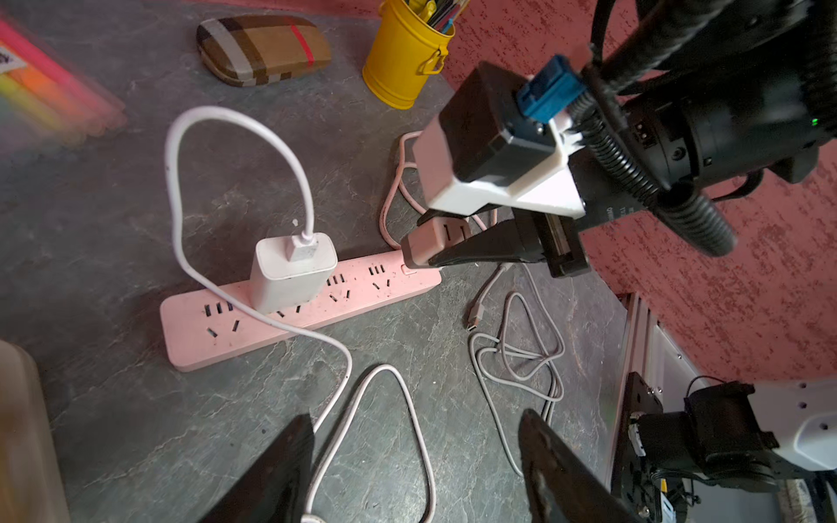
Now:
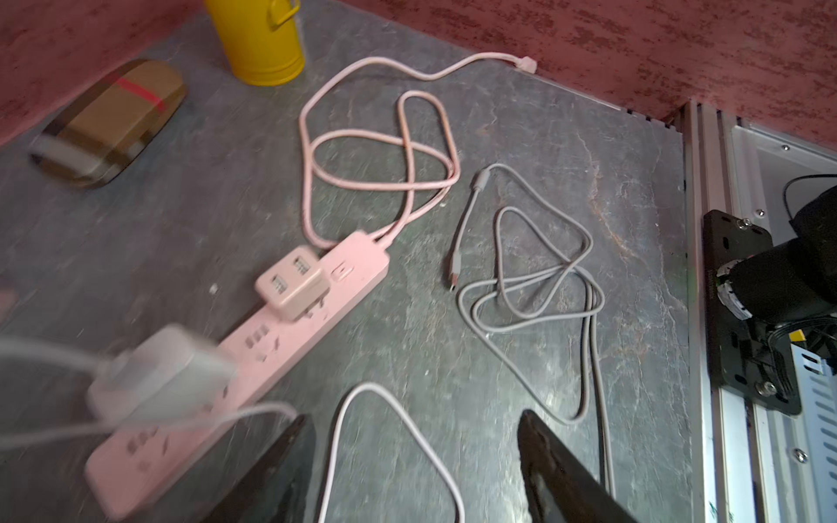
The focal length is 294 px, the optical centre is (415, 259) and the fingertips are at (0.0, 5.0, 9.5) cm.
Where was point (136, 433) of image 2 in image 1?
[214, 300]
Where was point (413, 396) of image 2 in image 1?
[420, 395]
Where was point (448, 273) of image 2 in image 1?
[469, 316]
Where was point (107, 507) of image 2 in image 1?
[168, 350]
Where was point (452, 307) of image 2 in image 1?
[464, 343]
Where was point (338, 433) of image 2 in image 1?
[361, 394]
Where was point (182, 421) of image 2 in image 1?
[261, 312]
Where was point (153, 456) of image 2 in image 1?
[224, 328]
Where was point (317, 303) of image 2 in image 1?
[385, 282]
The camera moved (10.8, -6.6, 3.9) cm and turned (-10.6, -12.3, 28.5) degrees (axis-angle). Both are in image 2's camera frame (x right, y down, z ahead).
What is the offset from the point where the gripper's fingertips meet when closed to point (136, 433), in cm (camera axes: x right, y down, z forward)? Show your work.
Same point in image 1: (214, 300)
Lens distortion: small
Without the rotation = (214, 300) rotated by (10.6, 12.3, -28.5) degrees = (323, 311)
Shift in x = 323 - 136 = 187 px
Pixels from centre = 323 - 415 = -92 px
Depth = (focal length · move right - pixels from centre · move ahead) / shift = (294 · 10.8 - (-92) · 3.9) / 187 = (3175.2 - (-358.8)) / 187 = 3534 / 187 = 18.9 cm
Right of the camera ≈ -18.0 cm
Down from the camera ≈ 10.5 cm
From the fingertips = (right, down, depth) - fingertips = (-18.0, 10.5, 18.9) - (0.0, 5.0, 9.5) = (-18.0, 5.5, 9.4) cm
Between the fingers? no
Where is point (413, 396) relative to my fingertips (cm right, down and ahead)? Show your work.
Same point in image 1: (420, 395)
Lens distortion: small
Without the rotation = (420, 395) rotated by (10.6, 12.3, -28.5) degrees = (531, 307)
Shift in x = 531 - 413 = 118 px
Pixels from centre = 531 - 415 = 116 px
Depth = (focal length · move right - pixels from centre · move ahead) / shift = (294 · 10.8 - 116 · 3.9) / 118 = (3175.2 - 452.4) / 118 = 2722.8 / 118 = 23.1 cm
Right of the camera ≈ -0.1 cm
Down from the camera ≈ 10.1 cm
From the fingertips = (right, down, depth) - fingertips = (-0.1, 10.1, 23.1) - (0.0, 5.0, 9.5) = (-0.1, 5.1, 13.6) cm
Between the fingers? no
